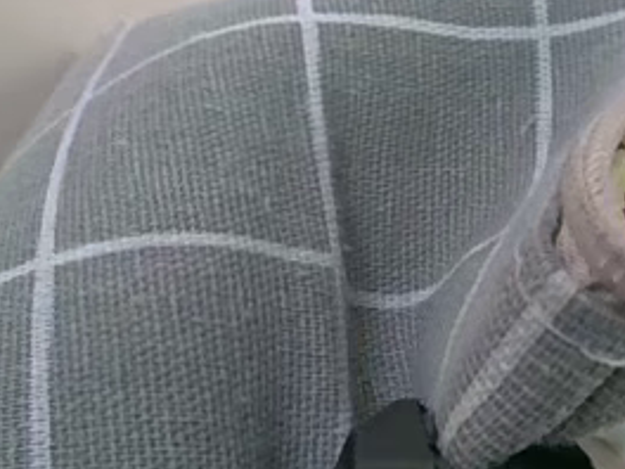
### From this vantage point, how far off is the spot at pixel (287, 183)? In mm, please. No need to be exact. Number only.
118

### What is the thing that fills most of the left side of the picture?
Grey fabric with white lines

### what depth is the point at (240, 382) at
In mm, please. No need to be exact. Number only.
100

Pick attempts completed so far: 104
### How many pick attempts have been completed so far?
So far, 104 pick attempts have been completed.

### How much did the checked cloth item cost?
Can't tell from the photo

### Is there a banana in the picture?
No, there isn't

